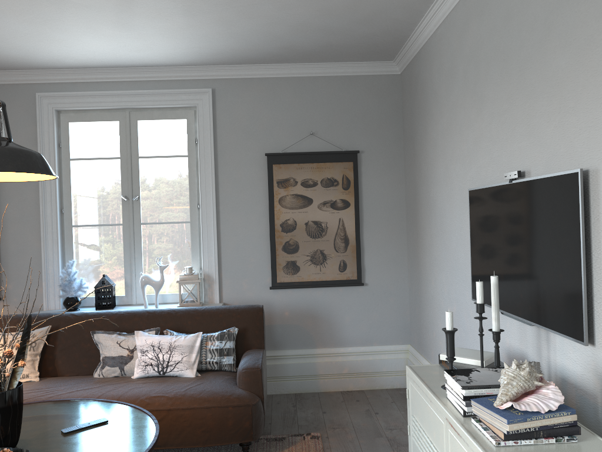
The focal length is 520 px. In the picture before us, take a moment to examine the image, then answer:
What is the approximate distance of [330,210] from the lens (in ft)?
14.3

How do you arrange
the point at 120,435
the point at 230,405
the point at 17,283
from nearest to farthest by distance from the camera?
1. the point at 120,435
2. the point at 230,405
3. the point at 17,283

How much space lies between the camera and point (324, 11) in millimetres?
3269

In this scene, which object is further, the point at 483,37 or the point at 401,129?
the point at 401,129

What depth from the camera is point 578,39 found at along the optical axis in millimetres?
1828

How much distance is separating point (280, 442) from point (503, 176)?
7.08 ft

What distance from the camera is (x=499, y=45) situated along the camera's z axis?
8.11 feet

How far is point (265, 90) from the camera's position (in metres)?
4.39

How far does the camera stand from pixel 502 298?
2448 mm

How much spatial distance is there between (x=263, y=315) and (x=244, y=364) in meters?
0.55

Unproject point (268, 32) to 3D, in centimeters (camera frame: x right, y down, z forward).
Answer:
(-22, -131, 359)

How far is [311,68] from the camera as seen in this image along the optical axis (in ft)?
14.3

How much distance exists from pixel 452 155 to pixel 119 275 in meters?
2.86

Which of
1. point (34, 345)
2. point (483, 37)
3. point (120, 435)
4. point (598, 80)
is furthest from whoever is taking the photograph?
point (34, 345)

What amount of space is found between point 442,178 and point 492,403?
6.57 ft

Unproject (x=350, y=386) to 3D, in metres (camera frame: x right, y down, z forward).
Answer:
(0.41, 1.37, 4.37)

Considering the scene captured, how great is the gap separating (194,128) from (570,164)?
3182 mm

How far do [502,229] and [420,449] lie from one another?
1045mm

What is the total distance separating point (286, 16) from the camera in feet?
10.9

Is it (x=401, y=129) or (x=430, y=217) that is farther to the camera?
(x=401, y=129)

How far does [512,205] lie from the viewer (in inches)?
90.8

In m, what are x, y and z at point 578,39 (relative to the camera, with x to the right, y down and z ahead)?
(0.97, -0.64, 1.83)

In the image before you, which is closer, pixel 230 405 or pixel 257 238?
pixel 230 405
